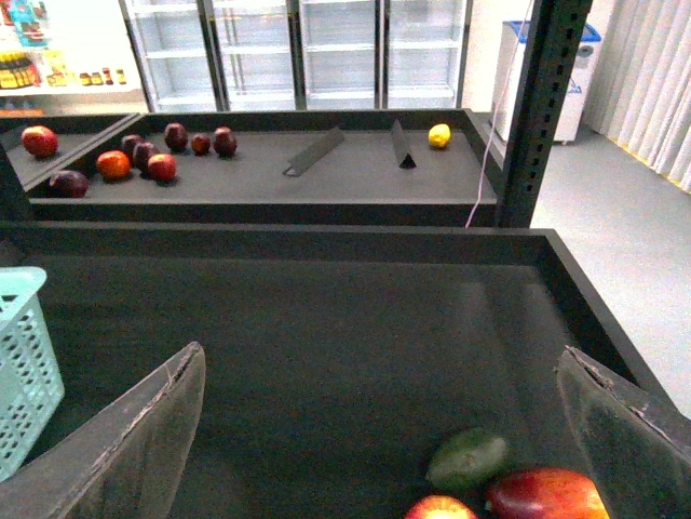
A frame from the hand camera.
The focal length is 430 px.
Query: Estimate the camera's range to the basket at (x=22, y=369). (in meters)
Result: Approximately 0.473 meters.
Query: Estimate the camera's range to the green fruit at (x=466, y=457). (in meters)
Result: Approximately 0.460 meters.
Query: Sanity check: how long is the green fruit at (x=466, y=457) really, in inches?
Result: About 3.8 inches, I think.
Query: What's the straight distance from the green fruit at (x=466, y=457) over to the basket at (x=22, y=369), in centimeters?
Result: Just about 49.9 centimeters.
